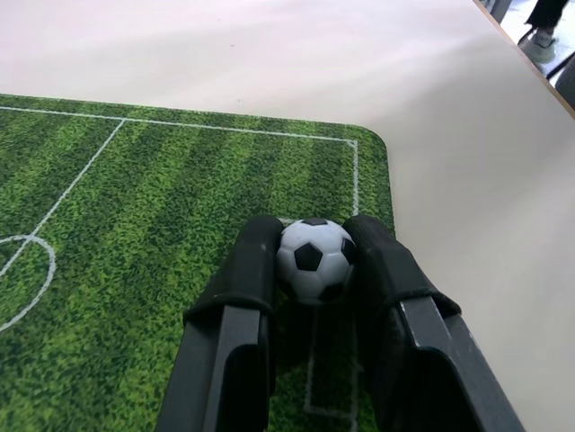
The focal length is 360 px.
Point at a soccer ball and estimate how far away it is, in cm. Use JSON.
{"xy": [313, 260], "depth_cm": 8.2}
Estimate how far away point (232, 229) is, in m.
0.120
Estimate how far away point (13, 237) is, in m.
0.120
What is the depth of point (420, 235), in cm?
12.1
